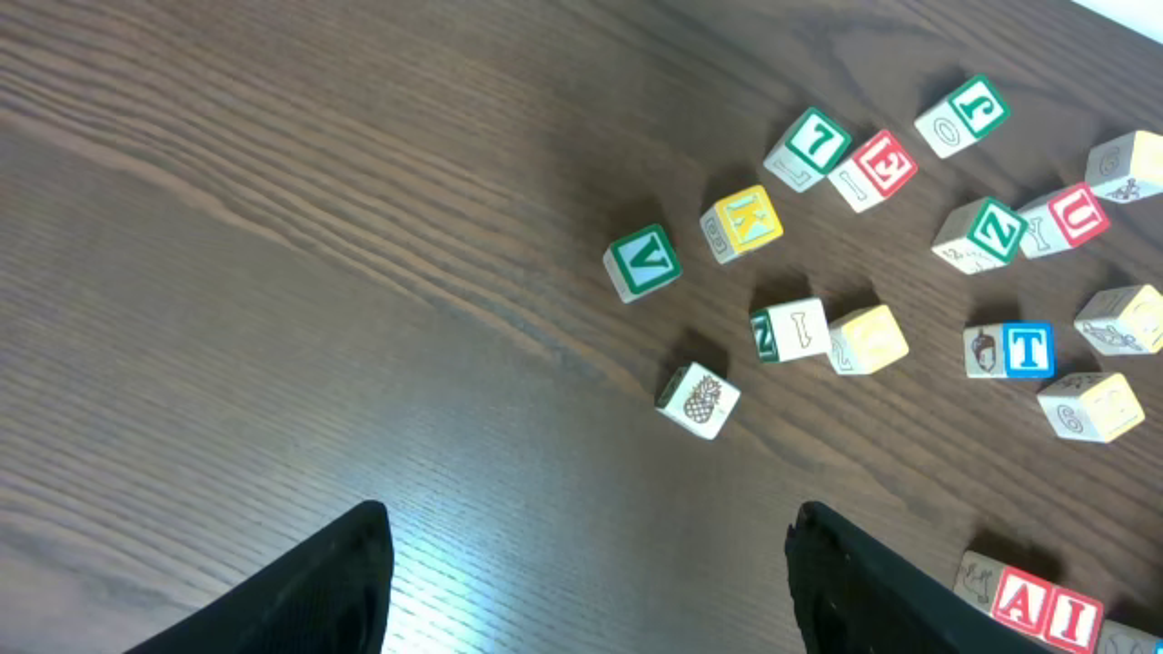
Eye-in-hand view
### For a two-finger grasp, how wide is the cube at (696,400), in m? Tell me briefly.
Measured across, the cube at (696,400) comes to 0.034 m.

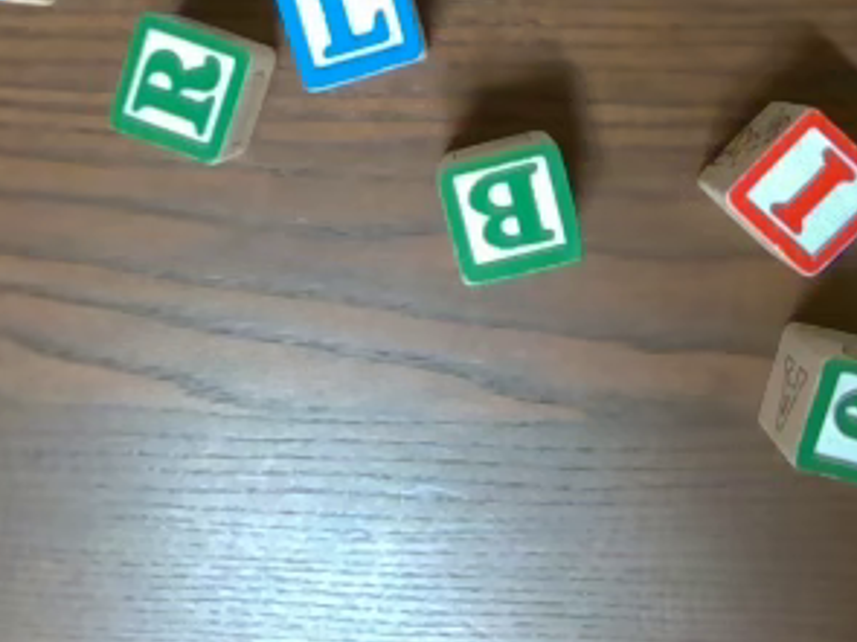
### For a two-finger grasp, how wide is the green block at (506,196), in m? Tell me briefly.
Measured across, the green block at (506,196) comes to 0.031 m.

